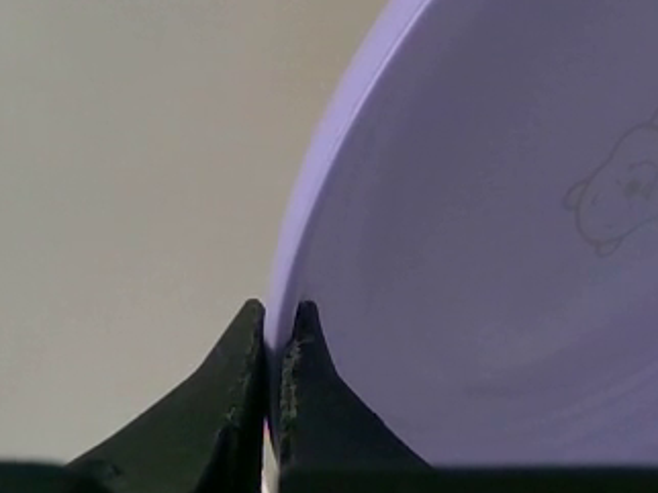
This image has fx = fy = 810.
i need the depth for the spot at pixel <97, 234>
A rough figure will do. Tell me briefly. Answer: Looking through the camera, the spot at pixel <97, 234> is about 382 mm away.
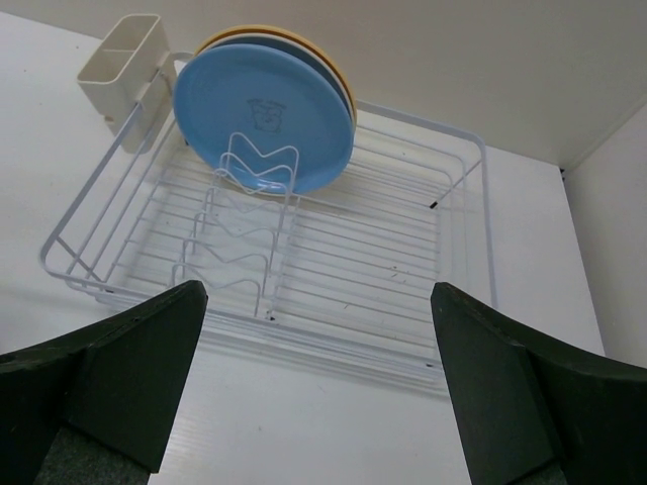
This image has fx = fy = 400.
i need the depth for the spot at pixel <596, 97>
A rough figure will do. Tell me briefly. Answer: Looking through the camera, the spot at pixel <596, 97> is about 576 mm away.
